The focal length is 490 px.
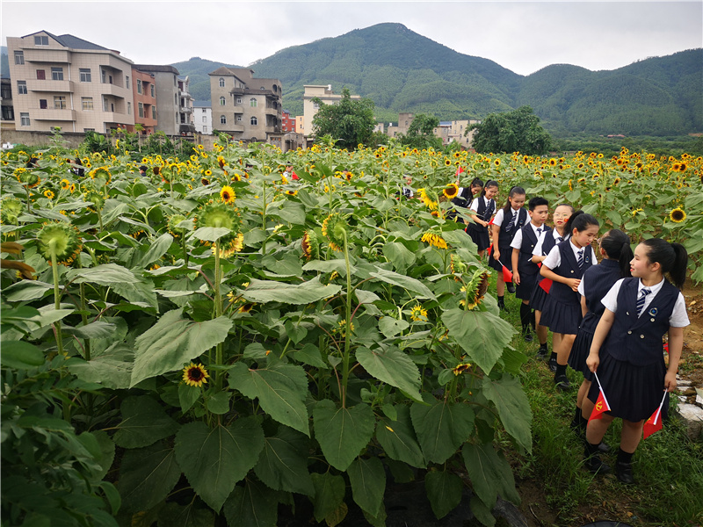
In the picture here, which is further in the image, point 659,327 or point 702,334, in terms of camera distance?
point 702,334

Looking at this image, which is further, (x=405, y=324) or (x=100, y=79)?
(x=100, y=79)

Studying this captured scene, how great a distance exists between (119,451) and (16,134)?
105ft

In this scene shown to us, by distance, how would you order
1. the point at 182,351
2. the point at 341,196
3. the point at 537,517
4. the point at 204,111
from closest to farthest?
the point at 182,351
the point at 537,517
the point at 341,196
the point at 204,111

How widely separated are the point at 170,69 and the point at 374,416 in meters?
54.8

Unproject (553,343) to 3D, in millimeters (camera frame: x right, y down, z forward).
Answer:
(1822, 726, 4406)

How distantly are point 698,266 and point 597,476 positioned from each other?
4.82 meters

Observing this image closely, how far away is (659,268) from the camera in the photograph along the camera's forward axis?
9.28 ft

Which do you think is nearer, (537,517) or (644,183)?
(537,517)

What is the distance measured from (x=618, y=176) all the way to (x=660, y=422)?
6.28 meters

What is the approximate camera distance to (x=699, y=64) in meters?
62.2

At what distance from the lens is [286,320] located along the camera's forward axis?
1.71 meters

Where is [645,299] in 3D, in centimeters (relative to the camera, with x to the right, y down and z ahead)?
(174, 21, 289)

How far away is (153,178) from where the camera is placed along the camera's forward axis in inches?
190

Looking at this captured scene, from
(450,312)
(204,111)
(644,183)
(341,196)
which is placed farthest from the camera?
(204,111)

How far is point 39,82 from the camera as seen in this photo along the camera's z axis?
3788 centimetres

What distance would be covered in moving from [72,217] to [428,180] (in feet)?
19.1

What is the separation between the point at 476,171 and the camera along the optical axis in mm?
9984

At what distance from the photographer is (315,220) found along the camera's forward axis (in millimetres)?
2842

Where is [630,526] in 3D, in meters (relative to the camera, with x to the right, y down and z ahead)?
(1.45, 1.37, 2.53)

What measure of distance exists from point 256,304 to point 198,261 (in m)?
0.35

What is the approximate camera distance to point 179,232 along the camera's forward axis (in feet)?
7.58

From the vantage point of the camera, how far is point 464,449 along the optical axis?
1961 millimetres
